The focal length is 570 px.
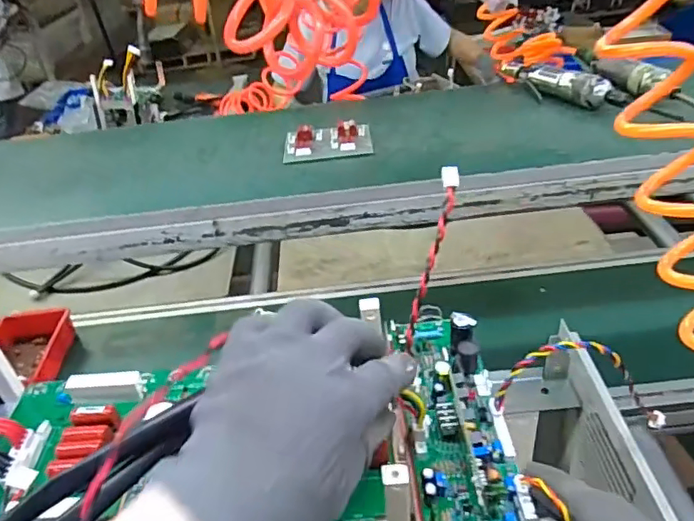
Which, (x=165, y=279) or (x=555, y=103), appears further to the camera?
(x=165, y=279)

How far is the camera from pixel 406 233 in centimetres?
116.9

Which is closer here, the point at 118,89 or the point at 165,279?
the point at 165,279

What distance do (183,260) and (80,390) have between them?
2.863 feet

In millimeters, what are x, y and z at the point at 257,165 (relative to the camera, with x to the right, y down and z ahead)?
(-114, -121, 722)

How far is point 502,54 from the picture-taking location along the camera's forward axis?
941mm

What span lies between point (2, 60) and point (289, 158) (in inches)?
77.94

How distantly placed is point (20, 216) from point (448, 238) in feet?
2.64

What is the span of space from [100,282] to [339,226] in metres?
0.75

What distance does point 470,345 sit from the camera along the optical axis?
0.39 meters

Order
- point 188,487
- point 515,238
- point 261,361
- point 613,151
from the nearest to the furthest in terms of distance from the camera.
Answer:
point 188,487 < point 261,361 < point 613,151 < point 515,238

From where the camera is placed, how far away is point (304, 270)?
3.870ft

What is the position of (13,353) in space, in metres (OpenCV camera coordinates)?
(-0.606, 0.169, 1.027)

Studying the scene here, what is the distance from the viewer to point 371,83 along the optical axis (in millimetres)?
1567

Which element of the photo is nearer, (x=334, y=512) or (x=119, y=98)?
(x=334, y=512)

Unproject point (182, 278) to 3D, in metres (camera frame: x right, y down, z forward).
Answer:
(-0.350, 0.039, 1.202)

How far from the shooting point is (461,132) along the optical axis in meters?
0.76

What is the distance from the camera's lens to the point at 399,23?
4.916 feet

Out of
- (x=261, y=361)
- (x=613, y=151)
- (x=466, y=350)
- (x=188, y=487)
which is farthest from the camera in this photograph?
(x=613, y=151)

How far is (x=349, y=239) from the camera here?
1.20 metres

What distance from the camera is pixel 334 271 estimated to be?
3.881 ft

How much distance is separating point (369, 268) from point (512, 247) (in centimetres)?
30.2

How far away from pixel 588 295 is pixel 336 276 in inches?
19.21
